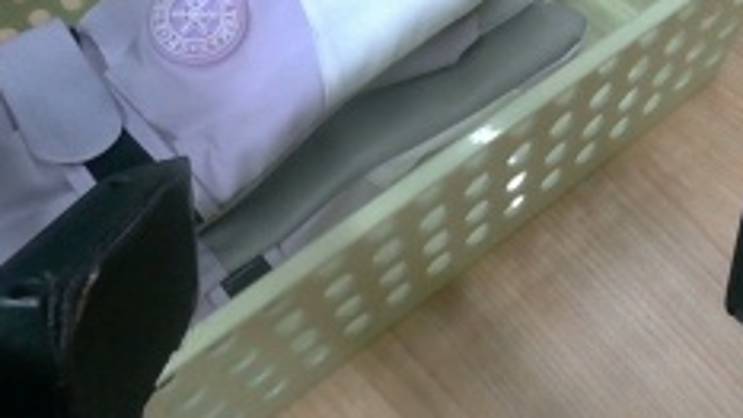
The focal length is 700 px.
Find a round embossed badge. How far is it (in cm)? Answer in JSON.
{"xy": [199, 14], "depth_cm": 21.0}
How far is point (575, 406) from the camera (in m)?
0.202
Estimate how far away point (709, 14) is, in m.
0.203
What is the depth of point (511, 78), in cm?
23.9
